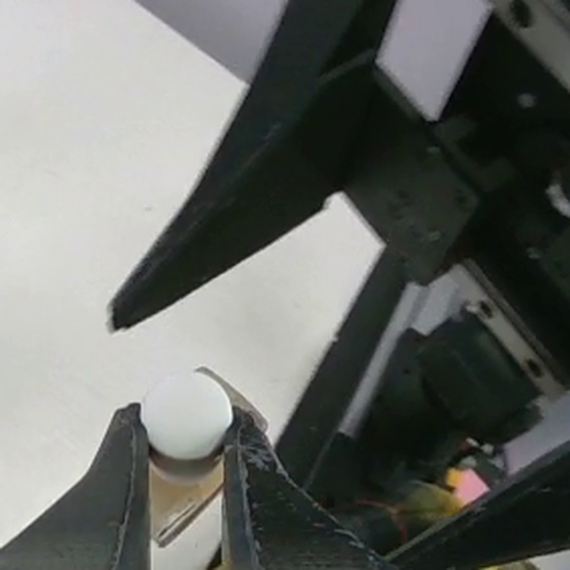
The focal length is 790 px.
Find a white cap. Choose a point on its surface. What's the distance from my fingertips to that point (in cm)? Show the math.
Where the fingertips would meet: pixel (191, 426), depth: about 14.9 cm
White cap: pixel (186, 411), depth: about 13.3 cm
Ahead = object depth - fingertip depth = 13.3 - 14.9 = -1.6 cm
Right of the fingertips: about -0.1 cm
Down from the fingertips: about -0.4 cm
Distance = sqrt(ahead^2 + right^2 + down^2) = sqrt((-1.6)^2 + (-0.1)^2 + (-0.4)^2) = 1.7 cm
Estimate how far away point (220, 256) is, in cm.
21.2
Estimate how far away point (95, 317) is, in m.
0.553
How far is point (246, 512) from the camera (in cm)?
9.6
